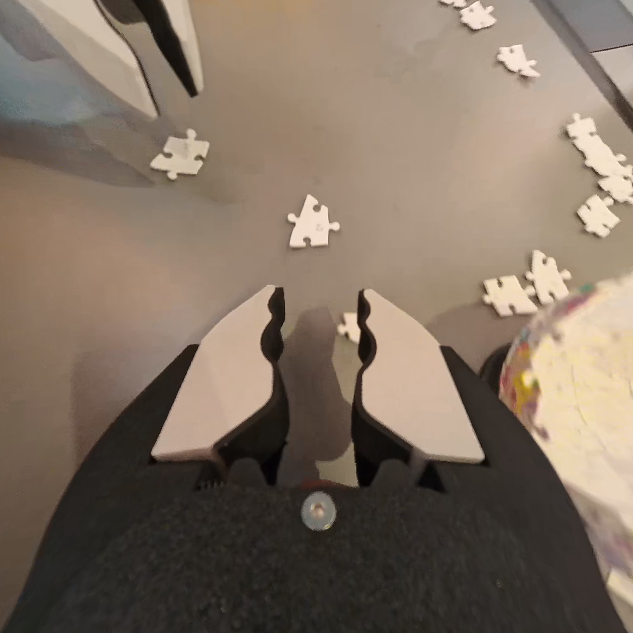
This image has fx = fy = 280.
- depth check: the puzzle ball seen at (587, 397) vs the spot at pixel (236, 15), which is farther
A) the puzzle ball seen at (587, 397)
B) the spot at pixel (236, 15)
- B) the spot at pixel (236, 15)
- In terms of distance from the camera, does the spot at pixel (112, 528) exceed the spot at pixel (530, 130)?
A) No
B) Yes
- A) No
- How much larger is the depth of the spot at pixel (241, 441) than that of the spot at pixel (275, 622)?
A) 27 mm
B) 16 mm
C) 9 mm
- A) 27 mm
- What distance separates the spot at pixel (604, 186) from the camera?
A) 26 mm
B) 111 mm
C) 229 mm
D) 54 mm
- C) 229 mm
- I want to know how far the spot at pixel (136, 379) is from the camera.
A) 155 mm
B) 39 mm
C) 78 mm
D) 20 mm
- A) 155 mm
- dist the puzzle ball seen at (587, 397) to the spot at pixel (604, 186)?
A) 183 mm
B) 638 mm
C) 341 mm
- A) 183 mm
